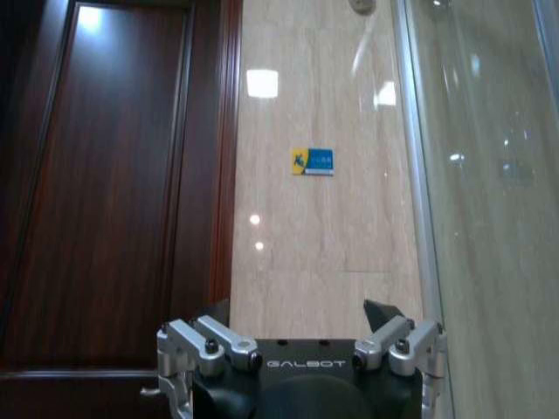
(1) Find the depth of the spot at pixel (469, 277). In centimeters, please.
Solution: 65.4
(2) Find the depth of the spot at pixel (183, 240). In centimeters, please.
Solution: 84.7
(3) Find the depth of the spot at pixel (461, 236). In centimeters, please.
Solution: 68.4
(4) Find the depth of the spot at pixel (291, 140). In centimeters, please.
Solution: 84.4
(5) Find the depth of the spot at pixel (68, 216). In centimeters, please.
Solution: 85.5
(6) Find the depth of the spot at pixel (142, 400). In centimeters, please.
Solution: 74.0
